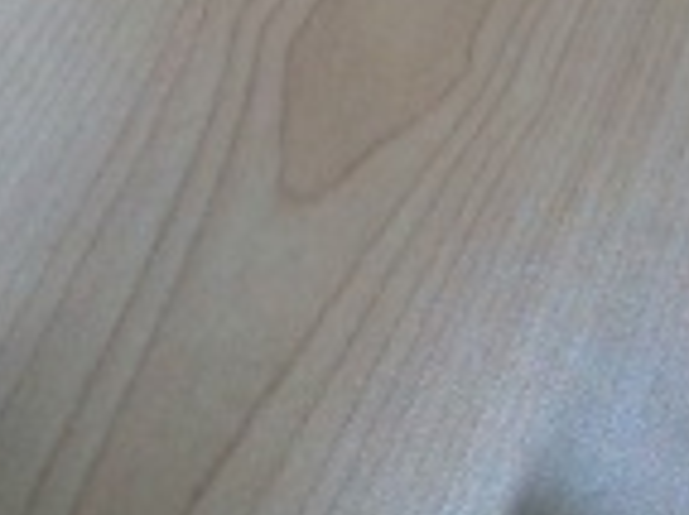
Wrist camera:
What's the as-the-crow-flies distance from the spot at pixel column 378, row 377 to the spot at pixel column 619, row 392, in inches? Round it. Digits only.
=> 1
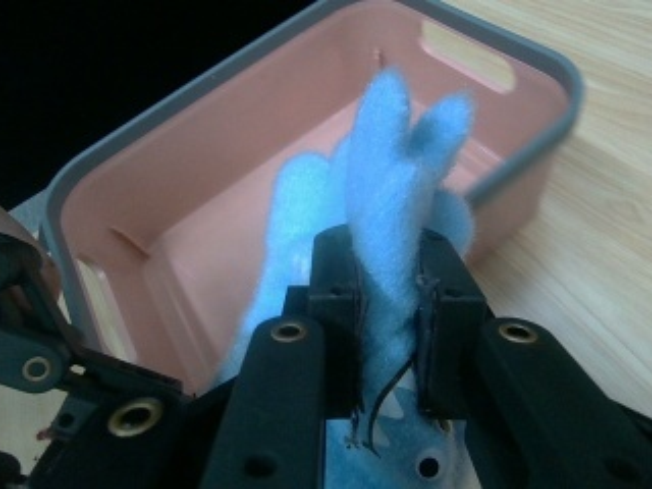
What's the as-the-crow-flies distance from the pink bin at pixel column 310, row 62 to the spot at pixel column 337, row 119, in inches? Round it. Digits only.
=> 2
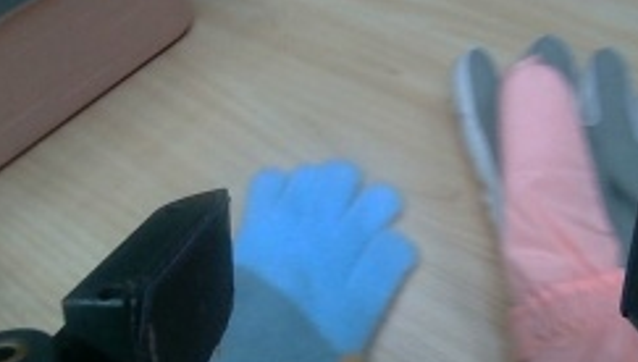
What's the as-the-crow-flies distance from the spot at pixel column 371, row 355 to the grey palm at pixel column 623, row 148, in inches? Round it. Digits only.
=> 5
